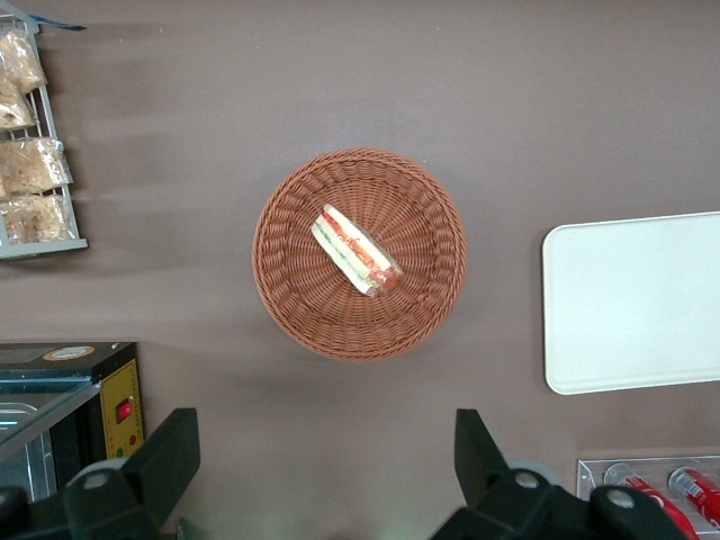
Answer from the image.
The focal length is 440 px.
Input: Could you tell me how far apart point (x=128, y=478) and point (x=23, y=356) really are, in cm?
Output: I'd say 61.2 centimetres.
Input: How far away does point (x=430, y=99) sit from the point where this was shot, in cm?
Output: 59.2 centimetres.
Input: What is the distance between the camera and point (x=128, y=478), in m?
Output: The depth is 0.105 metres.
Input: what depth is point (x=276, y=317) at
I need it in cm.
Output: It's roughly 56.5 centimetres from the lens.
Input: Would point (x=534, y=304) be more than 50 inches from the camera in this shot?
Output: No.
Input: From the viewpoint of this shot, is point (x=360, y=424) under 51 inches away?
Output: Yes.
